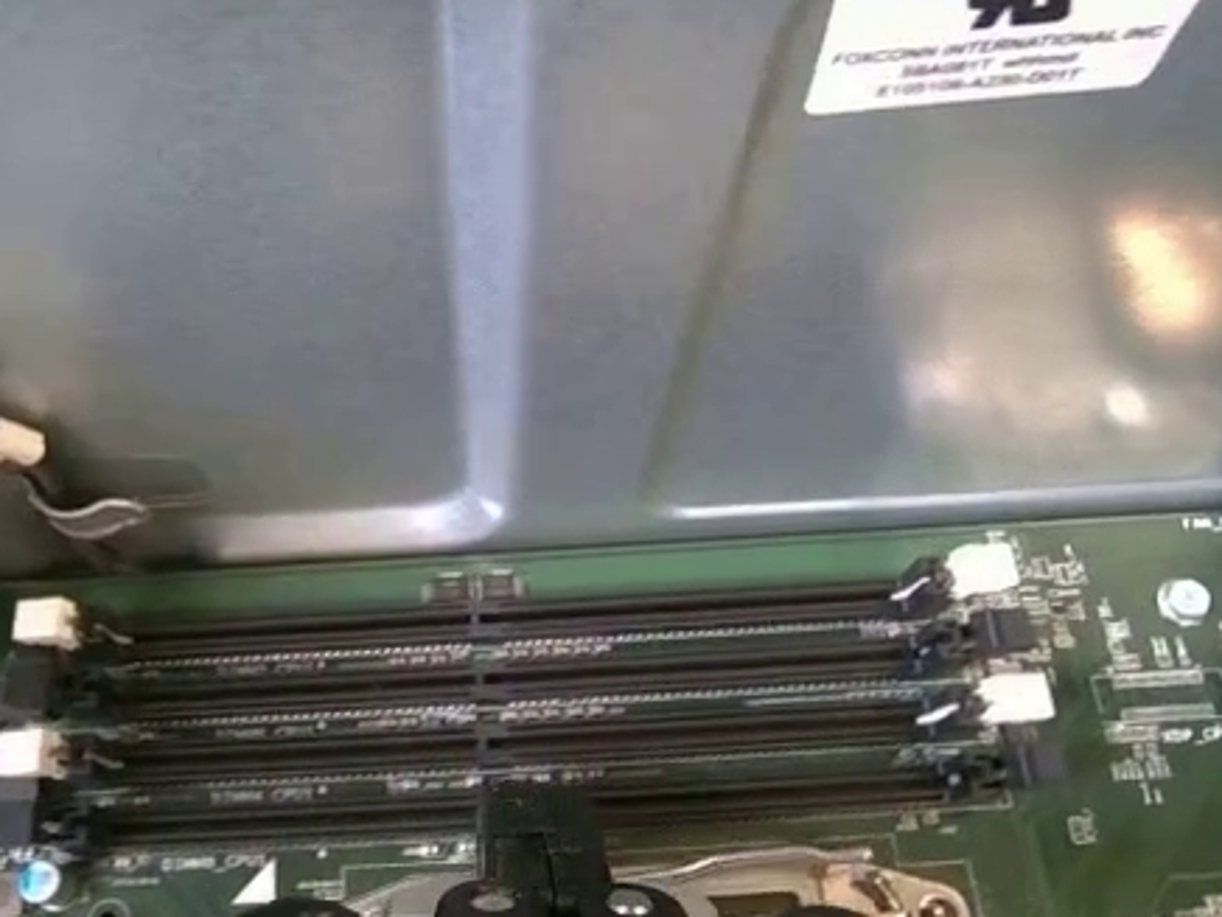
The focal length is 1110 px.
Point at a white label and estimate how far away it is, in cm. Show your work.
Location: (1069, 18)
Edges: (822, 43), (1196, 8)
Size in pixels = sqrt((1196 - 822)^2 + (43 - 8)^2) = 376 px
True size: about 3.0 cm
Distance = focal length * true size / size in pixels = 1110 * 3.0 / 376 = 8.9 cm
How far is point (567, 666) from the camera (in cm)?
18.1
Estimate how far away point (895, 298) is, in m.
0.128
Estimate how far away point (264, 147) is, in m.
0.104
